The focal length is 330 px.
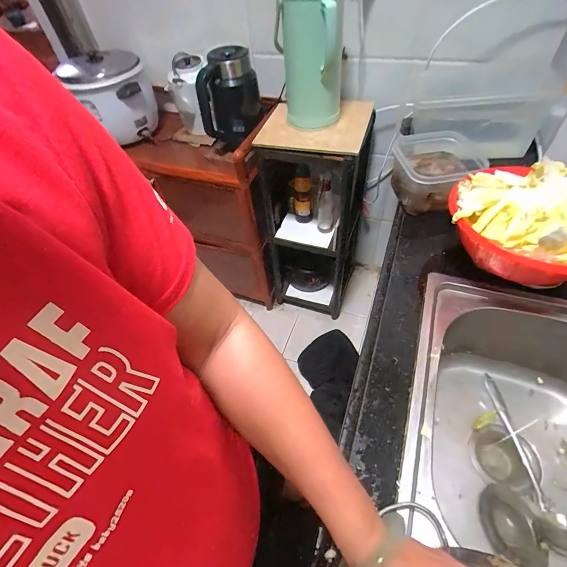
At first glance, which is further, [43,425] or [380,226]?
[380,226]

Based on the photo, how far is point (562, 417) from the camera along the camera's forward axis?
611mm

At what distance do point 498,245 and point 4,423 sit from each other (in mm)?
556

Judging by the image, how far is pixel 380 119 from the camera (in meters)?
1.087

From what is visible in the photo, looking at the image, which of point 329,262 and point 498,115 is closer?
point 498,115

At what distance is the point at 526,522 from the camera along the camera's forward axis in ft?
1.677

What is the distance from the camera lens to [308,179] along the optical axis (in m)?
1.028

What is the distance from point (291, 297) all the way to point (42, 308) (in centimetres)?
134.2

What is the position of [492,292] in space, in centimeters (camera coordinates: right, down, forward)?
(36.2, 1.5, 57.1)

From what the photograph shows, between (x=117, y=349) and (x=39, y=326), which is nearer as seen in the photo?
(x=39, y=326)

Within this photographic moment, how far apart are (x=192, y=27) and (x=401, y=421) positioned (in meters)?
1.194

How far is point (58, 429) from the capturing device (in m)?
0.148

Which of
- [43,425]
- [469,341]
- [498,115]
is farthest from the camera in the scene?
[498,115]

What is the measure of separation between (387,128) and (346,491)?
111.1 cm

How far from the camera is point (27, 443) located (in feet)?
0.471

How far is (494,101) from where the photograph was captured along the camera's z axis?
2.342ft

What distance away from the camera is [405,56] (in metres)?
0.991

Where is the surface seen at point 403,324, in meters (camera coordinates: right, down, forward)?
(0.197, 0.067, 0.540)

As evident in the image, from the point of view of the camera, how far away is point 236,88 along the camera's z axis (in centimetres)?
94.8

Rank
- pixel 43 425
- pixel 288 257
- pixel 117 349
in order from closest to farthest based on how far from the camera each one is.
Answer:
pixel 43 425 → pixel 117 349 → pixel 288 257

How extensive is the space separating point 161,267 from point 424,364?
16.93 inches

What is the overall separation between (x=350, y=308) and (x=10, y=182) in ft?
4.681

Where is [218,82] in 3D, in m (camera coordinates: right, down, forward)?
(-0.183, -0.567, 0.932)
